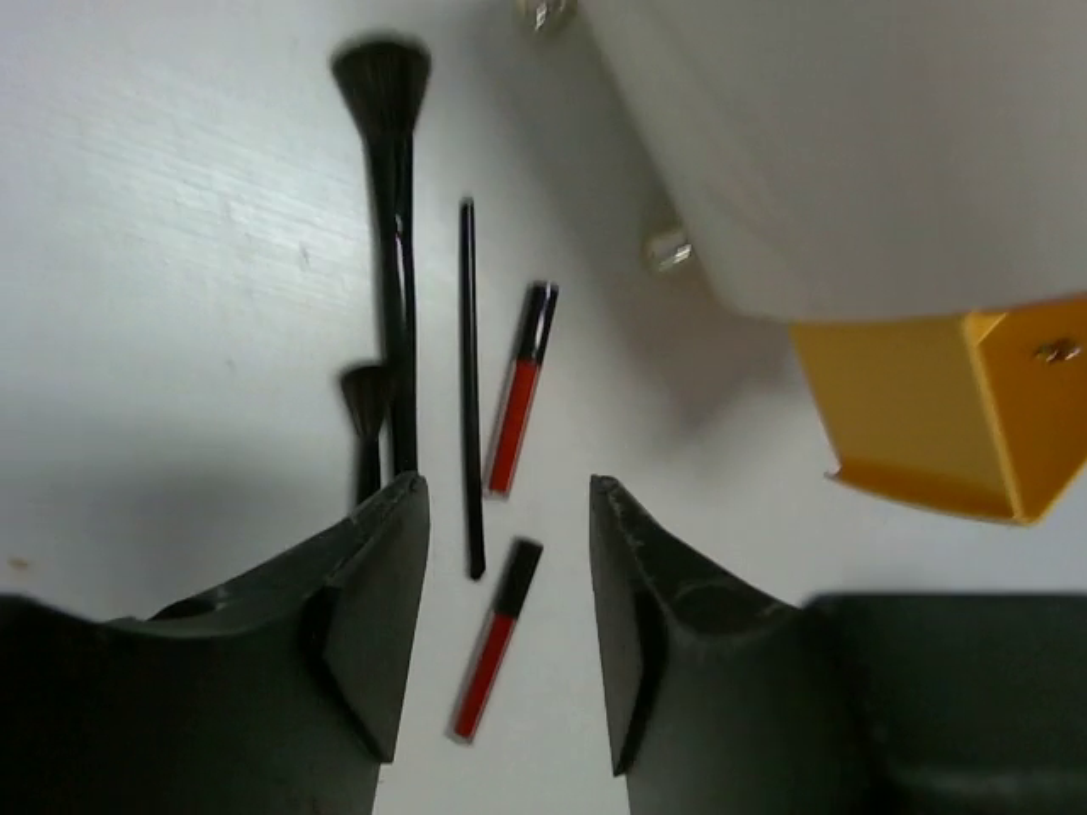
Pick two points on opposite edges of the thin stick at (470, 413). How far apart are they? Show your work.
Real size ~ 17.7 cm
Opposite edges: (464, 199), (475, 579)
Size in pixels = sqrt((475 - 464)**2 + (579 - 199)**2) = 380 px
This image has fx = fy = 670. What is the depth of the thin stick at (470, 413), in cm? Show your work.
Depth = focal length * real size / size in pixels = 670 * 17.7 / 380 = 31.2 cm
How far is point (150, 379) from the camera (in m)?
0.25
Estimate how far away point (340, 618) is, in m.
0.08
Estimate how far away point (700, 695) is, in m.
0.05
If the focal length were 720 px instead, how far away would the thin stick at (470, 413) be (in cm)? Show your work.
Depth = focal length * real size / size in pixels = 720 * 17.7 / 380 = 33.5 cm
